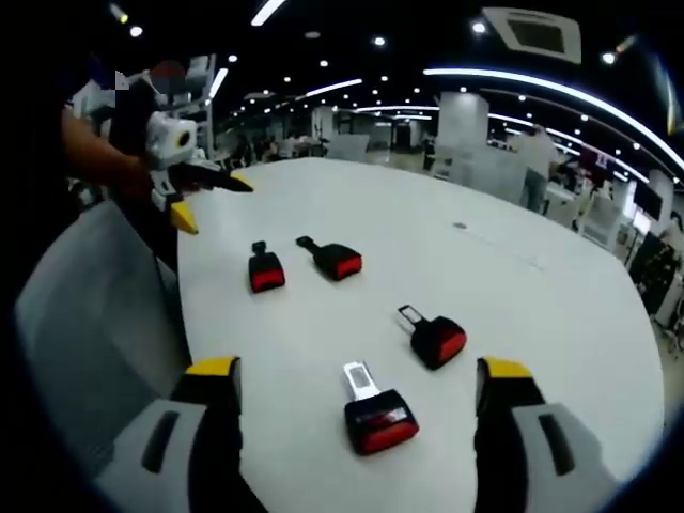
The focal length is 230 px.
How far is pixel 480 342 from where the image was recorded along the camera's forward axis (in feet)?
0.734

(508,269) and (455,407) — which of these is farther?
(508,269)

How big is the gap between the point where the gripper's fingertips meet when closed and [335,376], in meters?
0.085

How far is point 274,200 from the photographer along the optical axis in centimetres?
66.1

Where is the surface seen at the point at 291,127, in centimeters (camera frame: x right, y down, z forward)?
(-155.6, -359.5, 512.8)

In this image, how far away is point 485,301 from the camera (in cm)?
28.4

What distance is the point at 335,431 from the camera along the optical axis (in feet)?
0.483

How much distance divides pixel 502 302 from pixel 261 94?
6.400 m

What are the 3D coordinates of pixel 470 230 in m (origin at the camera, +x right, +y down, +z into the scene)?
(0.308, -0.081, 0.511)

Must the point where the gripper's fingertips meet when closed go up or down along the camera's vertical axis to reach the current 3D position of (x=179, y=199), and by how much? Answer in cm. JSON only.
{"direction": "up", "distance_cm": 14.0}

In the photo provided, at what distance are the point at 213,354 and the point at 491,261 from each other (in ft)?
1.571

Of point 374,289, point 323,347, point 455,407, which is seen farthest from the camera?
point 374,289

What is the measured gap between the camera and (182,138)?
212mm

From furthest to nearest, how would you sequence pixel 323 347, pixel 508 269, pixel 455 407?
1. pixel 508 269
2. pixel 323 347
3. pixel 455 407

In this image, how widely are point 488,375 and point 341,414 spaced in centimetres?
13.6

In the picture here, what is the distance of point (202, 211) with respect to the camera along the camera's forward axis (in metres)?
0.610

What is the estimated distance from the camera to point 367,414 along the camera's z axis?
13.9 centimetres

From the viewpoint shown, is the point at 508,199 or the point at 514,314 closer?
the point at 514,314

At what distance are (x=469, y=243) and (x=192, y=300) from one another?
1.752ft

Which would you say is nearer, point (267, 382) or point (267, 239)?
point (267, 382)

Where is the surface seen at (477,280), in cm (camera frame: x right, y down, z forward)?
(21.1, 3.0, 33.0)

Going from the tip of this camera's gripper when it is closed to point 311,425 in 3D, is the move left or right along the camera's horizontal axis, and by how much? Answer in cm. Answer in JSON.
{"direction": "left", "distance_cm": 3.6}

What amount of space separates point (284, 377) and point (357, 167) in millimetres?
1278

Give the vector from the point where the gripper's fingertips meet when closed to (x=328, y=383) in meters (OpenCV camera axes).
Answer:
(-0.023, 0.051, 0.063)

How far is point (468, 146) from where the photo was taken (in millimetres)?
1083

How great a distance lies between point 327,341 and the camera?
232 millimetres

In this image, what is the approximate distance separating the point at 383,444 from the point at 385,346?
0.365ft
